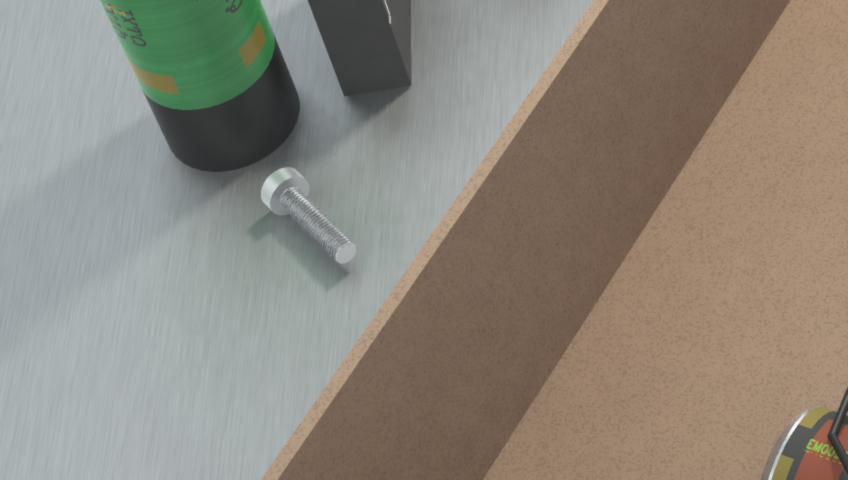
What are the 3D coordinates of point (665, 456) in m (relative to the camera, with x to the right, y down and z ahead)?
(0.088, 0.079, 0.874)

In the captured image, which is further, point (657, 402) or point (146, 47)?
point (146, 47)

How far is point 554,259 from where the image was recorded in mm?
884

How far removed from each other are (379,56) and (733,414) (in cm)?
23.2

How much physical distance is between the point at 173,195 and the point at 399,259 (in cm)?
11.2

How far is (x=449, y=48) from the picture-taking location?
3.388ft

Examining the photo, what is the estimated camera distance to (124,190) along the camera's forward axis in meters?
1.02

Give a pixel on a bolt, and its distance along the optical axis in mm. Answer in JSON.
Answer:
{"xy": [296, 202], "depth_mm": 978}

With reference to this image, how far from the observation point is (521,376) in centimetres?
88.9

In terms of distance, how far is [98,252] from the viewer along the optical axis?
1005 millimetres

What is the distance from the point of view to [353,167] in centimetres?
100.2

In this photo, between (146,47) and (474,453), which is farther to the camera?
(146,47)

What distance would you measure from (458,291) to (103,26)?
1.075ft

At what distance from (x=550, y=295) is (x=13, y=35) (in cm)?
33.6

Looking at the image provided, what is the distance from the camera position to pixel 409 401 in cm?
82.1

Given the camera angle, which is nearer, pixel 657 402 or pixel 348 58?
pixel 657 402

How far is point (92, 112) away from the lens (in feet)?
3.47

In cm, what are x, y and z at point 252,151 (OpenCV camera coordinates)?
(-7.2, -3.7, 101.2)
